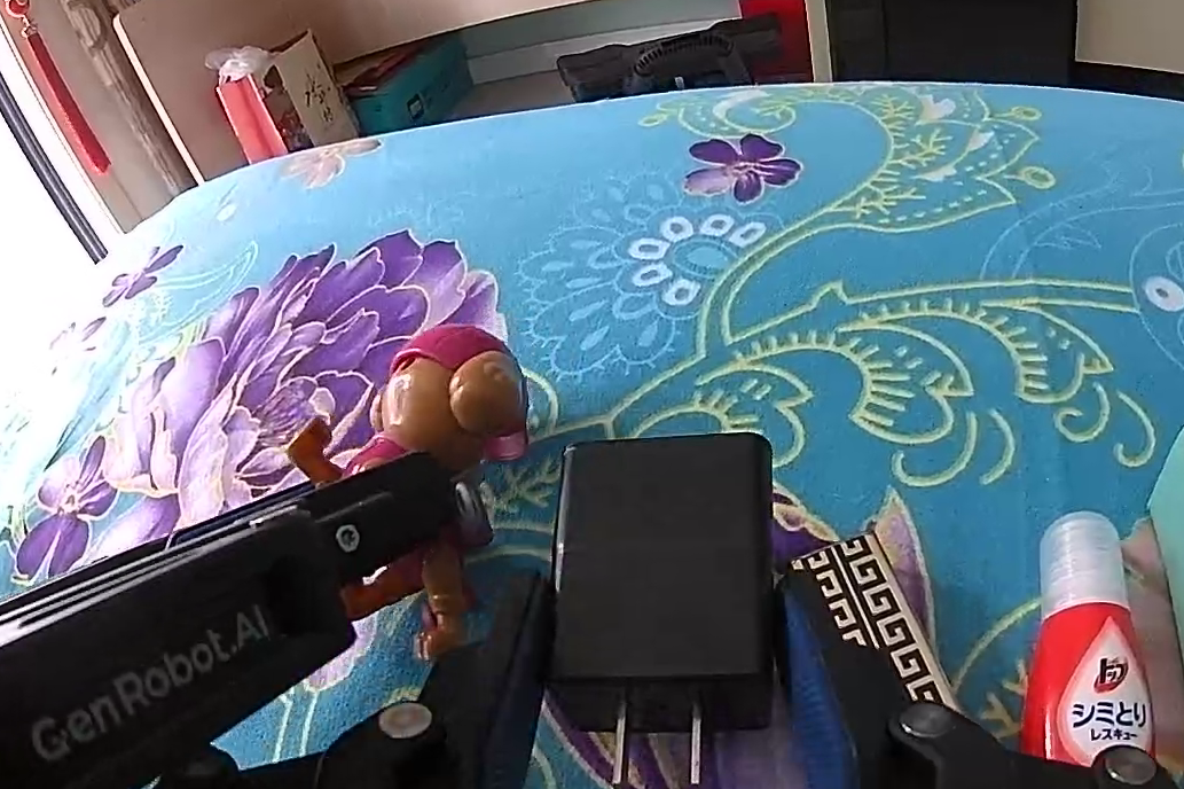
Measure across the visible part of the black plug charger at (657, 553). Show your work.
Real span ≈ 5.5 cm
Opposite edges: (648, 437), (672, 735)
Span in pixels = √((672 - 648)² + (735 - 437)²) = 299 px
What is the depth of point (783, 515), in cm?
16.3
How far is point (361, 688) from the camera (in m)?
0.151
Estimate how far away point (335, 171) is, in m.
0.355
